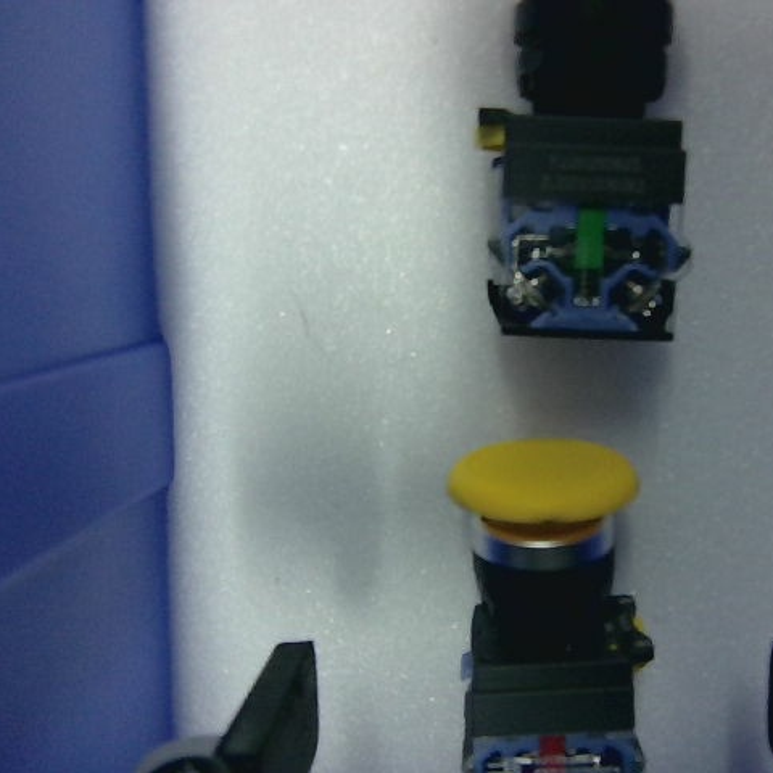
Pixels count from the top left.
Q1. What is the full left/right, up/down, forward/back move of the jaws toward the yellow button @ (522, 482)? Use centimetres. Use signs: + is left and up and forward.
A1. 0.6, 3.9, -0.1

